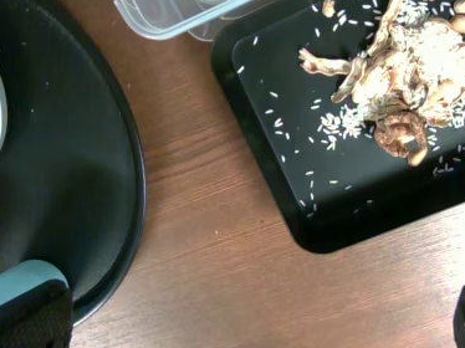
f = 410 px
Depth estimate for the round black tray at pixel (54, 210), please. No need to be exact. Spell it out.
thirty-seven centimetres

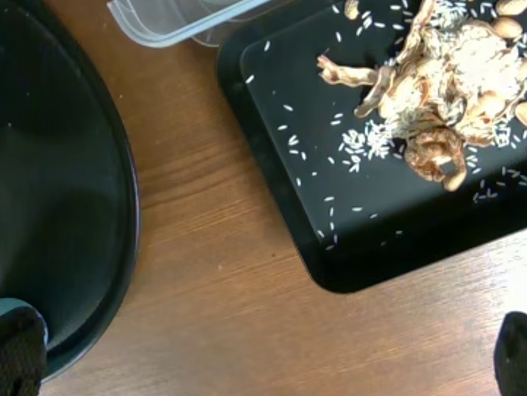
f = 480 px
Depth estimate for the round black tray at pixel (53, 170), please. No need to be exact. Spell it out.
thirty-five centimetres

